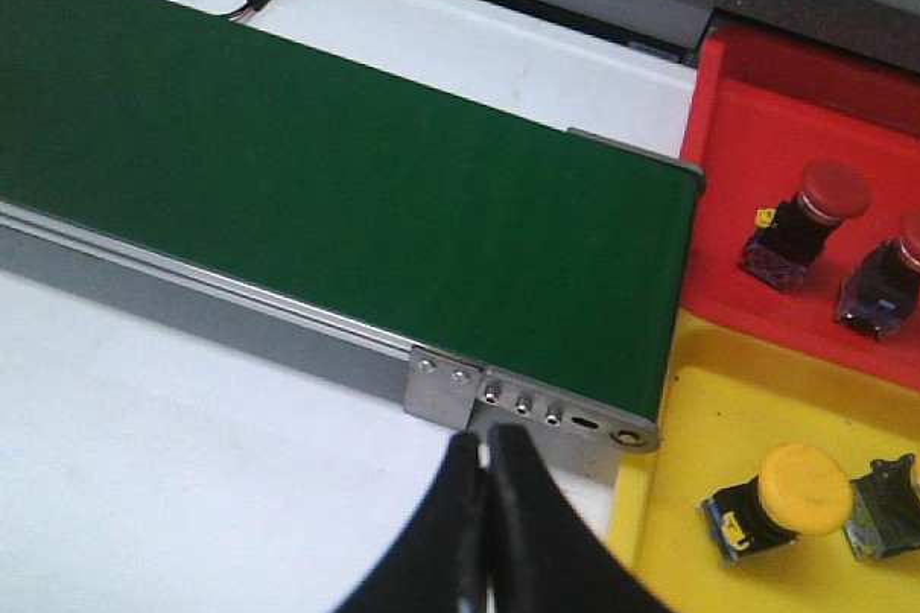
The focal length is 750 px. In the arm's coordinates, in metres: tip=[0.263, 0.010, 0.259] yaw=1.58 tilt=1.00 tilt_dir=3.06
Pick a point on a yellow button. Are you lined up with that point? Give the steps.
Yellow button: pixel (806, 495)
Spot straight below the gripper: below the image
Error right in the image ≈ 0.145 m
Error up in the image ≈ 0.064 m
Image right, in the arm's axes = (cos(yaw), sin(yaw)) = (cos(1.58), sin(1.58)) = (-0.009, 1.000)
Image up, in the arm's axes = (-sin(yaw), cos(yaw)) = (-1.000, -0.009)
Move = error right × image right + error up × image up = 0.145 × (-0.009, 1.000) + 0.064 × (-1.000, -0.009) = (-0.065, 0.144) m
New position = tip + move = (0.263, 0.010) + (-0.065, 0.144) = (0.198, 0.154) m
Length of the move = √((-0.065)² + 0.144²) = 0.158 m
Lined up (within 0.02 m)? 0.158 ≥ 0.02, so no
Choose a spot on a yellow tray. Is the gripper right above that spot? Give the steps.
Yellow tray: pixel (796, 604)
Spot straight below the gripper: below the image
Error right in the image ≈ 0.170 m
Error up in the image ≈ 0.041 m
Image right, in the arm's axes = (cos(yaw), sin(yaw)) = (cos(1.58), sin(1.58)) = (-0.009, 1.000)
Image up, in the arm's axes = (-sin(yaw), cos(yaw)) = (-1.000, -0.009)
Move = error right × image right + error up × image up = 0.170 × (-0.009, 1.000) + 0.041 × (-1.000, -0.009) = (-0.043, 0.170) m
New position = tip + move = (0.263, 0.010) + (-0.043, 0.170) = (0.220, 0.180) m
Length of the move = √((-0.043)² + 0.170²) = 0.175 m
Lined up (within 0.02 m)? 0.175 ≥ 0.02, so no
